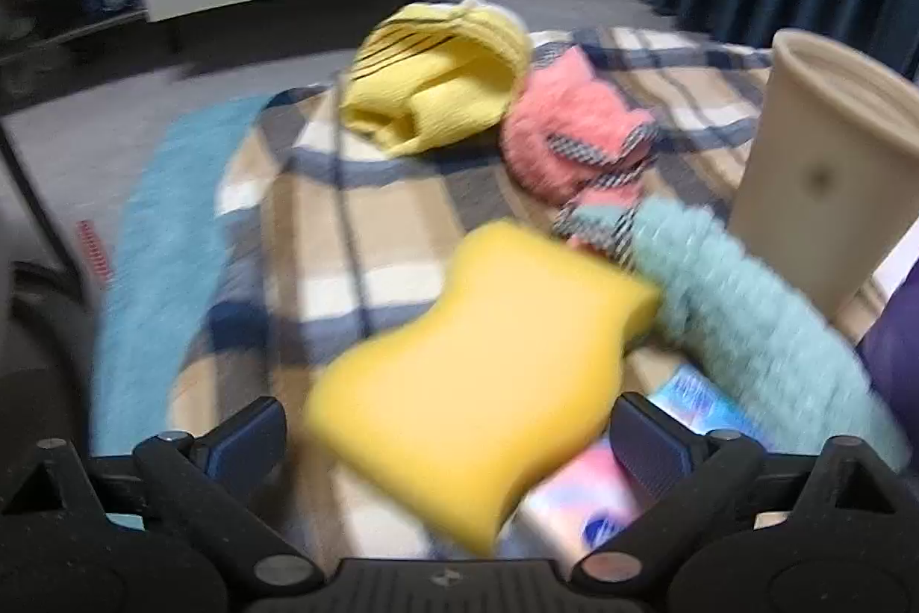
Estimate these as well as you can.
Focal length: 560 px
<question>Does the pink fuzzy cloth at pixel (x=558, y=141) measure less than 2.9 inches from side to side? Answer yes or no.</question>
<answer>yes</answer>
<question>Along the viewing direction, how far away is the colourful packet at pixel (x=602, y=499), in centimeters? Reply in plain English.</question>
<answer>The estimated depth of the colourful packet at pixel (x=602, y=499) from the camera is 11.7 centimeters.</answer>
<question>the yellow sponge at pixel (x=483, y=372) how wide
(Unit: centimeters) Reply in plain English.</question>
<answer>Edge to edge, the yellow sponge at pixel (x=483, y=372) spans 5.2 centimeters.</answer>
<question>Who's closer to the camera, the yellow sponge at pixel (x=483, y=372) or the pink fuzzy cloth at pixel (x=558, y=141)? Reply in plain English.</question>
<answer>Between the pink fuzzy cloth at pixel (x=558, y=141) and the yellow sponge at pixel (x=483, y=372), the nearer to the camera turns out to be the yellow sponge.</answer>
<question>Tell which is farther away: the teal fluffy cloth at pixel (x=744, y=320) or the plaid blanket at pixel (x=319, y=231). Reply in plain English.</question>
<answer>Measured from the camera, the farther of the teal fluffy cloth at pixel (x=744, y=320) and the plaid blanket at pixel (x=319, y=231) is the plaid blanket.</answer>
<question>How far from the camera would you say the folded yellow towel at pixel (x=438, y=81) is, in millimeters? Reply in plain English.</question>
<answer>From where the picture was taken, the folded yellow towel at pixel (x=438, y=81) is about 207 millimeters away.</answer>
